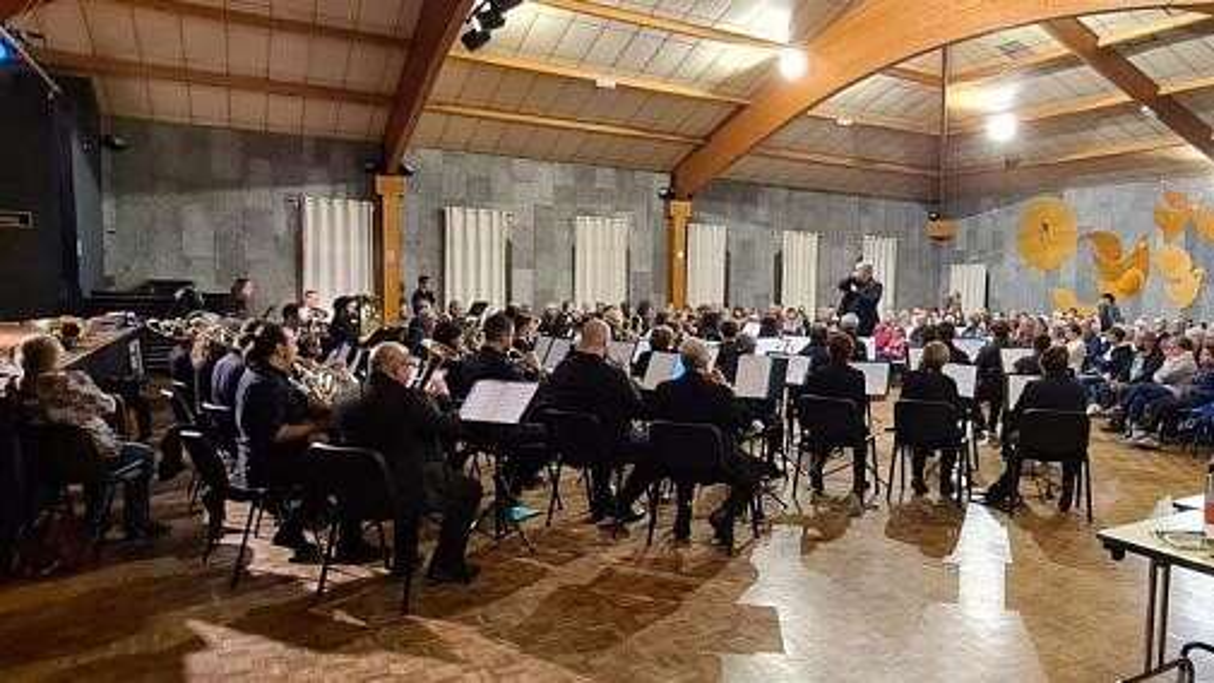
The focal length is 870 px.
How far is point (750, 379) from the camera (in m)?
6.258
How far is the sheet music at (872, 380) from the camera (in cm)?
701.2
